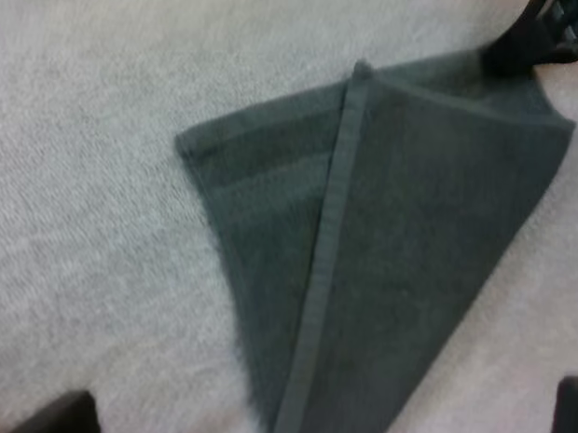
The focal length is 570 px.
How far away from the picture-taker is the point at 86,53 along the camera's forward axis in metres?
0.333

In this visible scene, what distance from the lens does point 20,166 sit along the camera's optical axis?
12.04 inches

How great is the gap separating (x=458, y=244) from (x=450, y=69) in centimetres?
13.0

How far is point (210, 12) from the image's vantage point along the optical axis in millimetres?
364

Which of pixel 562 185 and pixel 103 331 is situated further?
pixel 562 185

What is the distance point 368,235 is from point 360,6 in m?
0.164

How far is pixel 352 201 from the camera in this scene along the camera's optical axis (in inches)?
14.01

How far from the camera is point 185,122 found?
339 millimetres

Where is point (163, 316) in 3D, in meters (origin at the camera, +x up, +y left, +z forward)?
(-0.053, 0.066, 0.302)

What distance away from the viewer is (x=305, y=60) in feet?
1.225

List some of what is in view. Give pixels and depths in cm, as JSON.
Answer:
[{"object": "towel", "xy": [392, 260], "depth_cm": 35.4}]

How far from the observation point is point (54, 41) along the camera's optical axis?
12.97 inches

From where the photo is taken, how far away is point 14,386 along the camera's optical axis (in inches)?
10.75

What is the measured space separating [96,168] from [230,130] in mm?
81

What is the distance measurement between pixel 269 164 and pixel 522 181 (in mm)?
179

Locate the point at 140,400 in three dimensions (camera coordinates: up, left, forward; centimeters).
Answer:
(-9.2, 7.4, 28.6)
